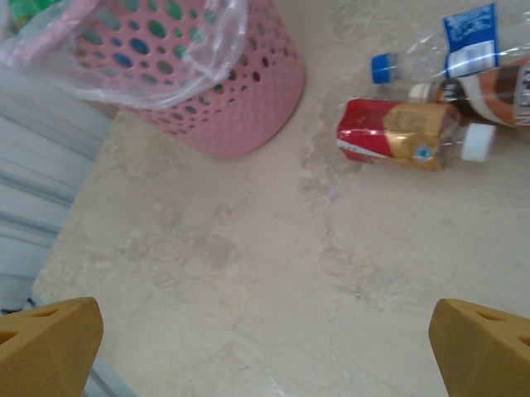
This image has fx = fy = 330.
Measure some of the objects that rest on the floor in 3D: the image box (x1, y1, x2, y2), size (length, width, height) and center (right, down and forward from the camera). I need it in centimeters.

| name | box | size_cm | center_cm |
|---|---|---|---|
| clear plastic bottle | [335, 98, 496, 171] | [16.2, 6.0, 5.9] | [11.8, -5.6, 31.0] |

